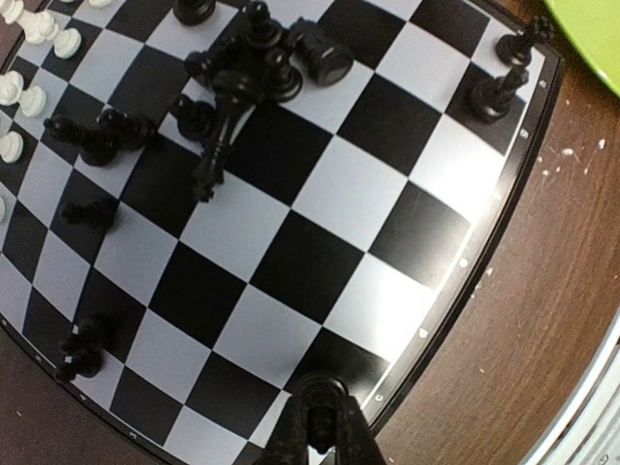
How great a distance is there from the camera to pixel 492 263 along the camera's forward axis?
0.443ft

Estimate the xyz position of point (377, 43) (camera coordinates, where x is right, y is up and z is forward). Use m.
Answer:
(0.024, 0.080, 0.114)

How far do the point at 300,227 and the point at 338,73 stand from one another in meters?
0.058

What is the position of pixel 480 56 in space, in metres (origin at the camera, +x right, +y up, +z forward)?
(0.070, 0.081, 0.115)

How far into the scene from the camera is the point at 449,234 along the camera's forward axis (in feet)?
0.385

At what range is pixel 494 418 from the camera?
0.139 metres

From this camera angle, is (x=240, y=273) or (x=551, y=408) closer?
(x=240, y=273)

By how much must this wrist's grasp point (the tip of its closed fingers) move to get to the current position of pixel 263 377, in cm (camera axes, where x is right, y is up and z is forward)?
(-2.2, 0.0, 2.6)

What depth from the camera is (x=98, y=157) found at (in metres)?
0.108

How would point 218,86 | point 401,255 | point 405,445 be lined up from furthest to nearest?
1. point 405,445
2. point 401,255
3. point 218,86

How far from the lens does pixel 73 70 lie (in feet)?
0.368

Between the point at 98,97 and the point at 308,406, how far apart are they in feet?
0.492

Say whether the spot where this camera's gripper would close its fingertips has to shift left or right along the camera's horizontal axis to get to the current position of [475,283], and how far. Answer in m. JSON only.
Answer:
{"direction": "right", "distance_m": 0.061}

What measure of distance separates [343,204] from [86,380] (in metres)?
0.143

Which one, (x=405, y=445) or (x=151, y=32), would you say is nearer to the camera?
(x=151, y=32)

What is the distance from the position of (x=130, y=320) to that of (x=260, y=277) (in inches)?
2.37

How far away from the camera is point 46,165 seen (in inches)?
4.50

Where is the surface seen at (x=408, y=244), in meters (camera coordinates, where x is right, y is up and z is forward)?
(0.033, -0.001, 0.117)

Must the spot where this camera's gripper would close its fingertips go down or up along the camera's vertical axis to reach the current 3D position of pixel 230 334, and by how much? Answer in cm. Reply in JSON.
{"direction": "up", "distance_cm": 1.8}

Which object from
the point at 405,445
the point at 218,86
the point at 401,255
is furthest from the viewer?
the point at 405,445

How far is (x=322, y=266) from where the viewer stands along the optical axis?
11.7cm

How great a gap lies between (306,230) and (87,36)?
147mm

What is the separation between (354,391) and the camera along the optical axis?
0.393ft

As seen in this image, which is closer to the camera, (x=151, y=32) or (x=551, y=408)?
(x=151, y=32)

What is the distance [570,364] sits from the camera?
138 mm

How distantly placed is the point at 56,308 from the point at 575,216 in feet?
0.861

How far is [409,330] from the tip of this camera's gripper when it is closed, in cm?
4.6
